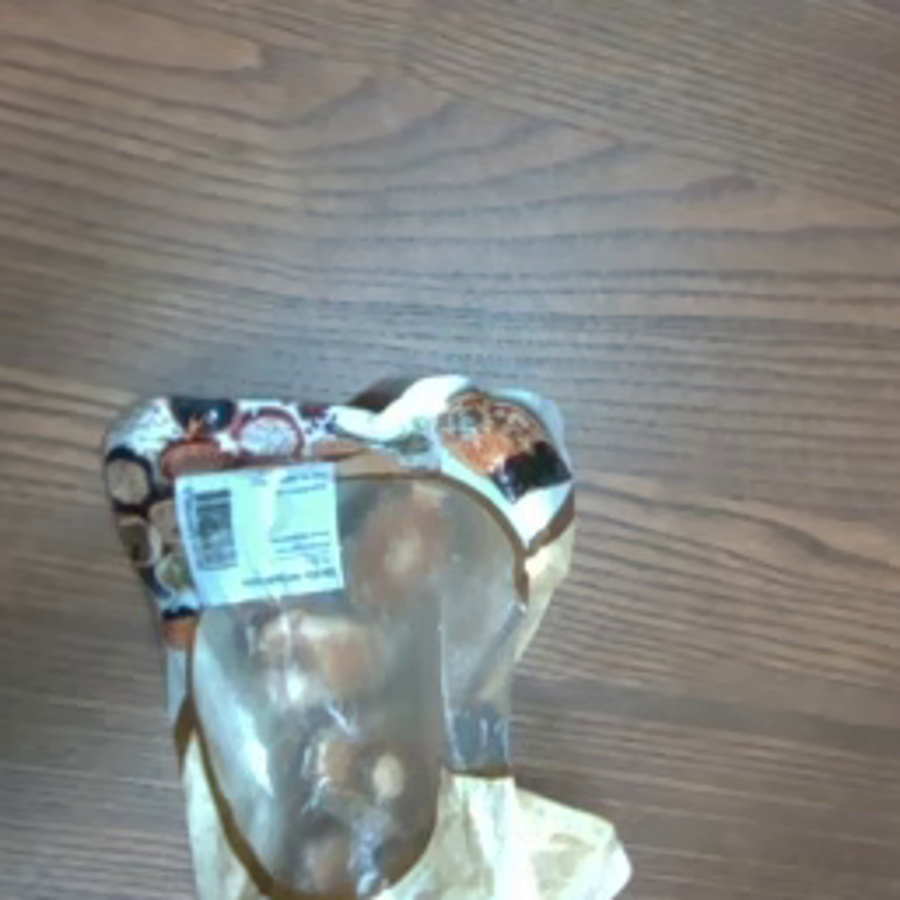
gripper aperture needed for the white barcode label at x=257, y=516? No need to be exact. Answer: 5cm
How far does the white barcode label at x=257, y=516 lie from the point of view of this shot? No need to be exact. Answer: 34cm
